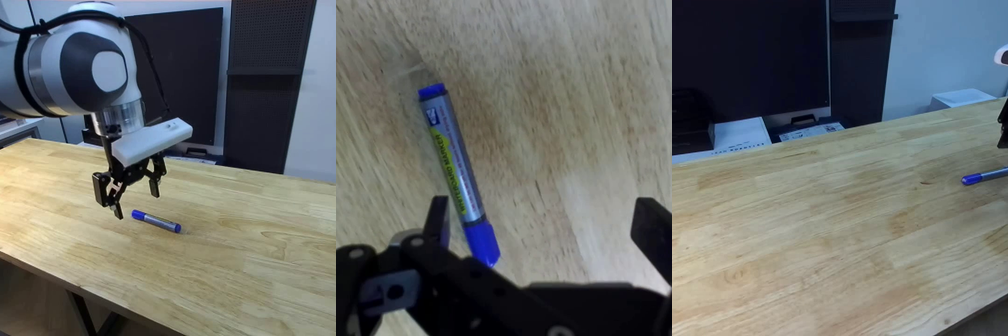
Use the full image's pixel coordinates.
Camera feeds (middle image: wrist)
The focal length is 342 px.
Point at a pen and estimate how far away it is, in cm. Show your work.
Position in the image: (458, 168)
Edge pixels: (447, 181), (472, 172)
Span in pixels = √((472 − 447)² + (181 − 172)²) = 27 px
True span ≈ 1.7 cm
Distance = focal length × true span ÷ span in pixels = 342 × 1.7 ÷ 27 = 21.5 cm
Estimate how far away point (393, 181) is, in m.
0.24
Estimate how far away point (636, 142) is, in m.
0.23
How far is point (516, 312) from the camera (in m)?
0.08
